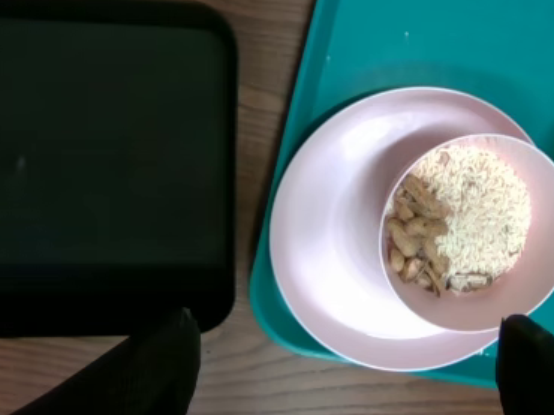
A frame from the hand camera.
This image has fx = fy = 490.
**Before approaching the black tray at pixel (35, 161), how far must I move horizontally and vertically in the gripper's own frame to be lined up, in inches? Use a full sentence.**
Aligning the claw with the black tray at pixel (35, 161) in gripper coordinates takes 7.5 inches to the left and 2.2 inches down.

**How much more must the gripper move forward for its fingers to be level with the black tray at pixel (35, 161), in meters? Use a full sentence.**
Projected onto the approach axis, the distance from the fingertips to the black tray at pixel (35, 161) comes to 0.191 meters.

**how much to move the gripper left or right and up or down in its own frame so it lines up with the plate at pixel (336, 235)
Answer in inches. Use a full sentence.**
The alignment correction needed for the plate at pixel (336, 235) in the gripper's own frame is 0.3 inches to the left and 4.3 inches down.

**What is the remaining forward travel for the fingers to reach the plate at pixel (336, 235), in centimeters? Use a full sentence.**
The remaining forward travel before the fingers are even with the plate at pixel (336, 235) is 19.0 centimeters.

